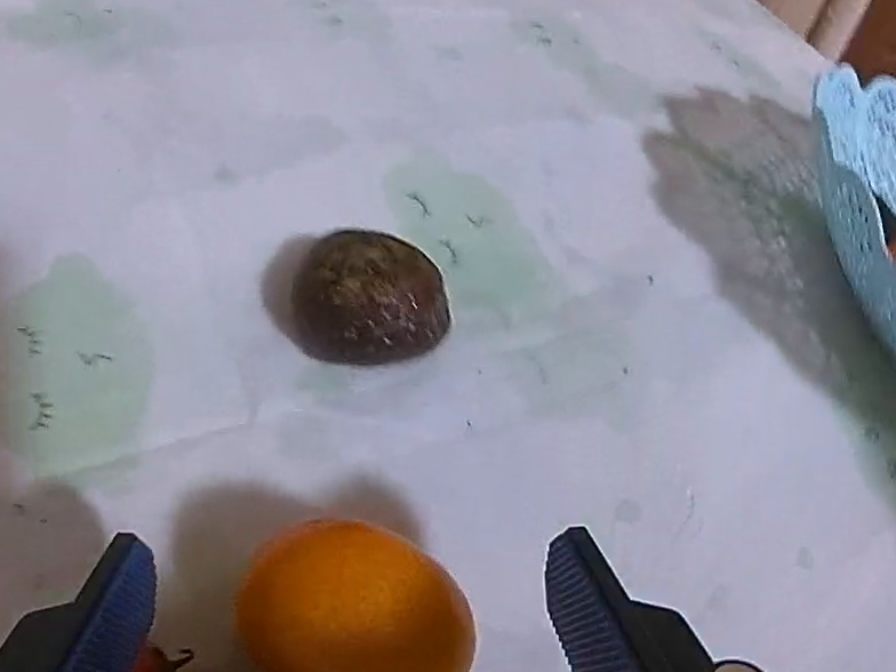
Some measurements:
The estimated width of the dark brown round fruit is four centimetres.
Along the camera's viewing axis, the tablecloth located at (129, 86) is twenty-four centimetres out.
In this image, the depth of the dark brown round fruit is roughly seventeen centimetres.
Measured from the camera, the orange is eleven centimetres away.
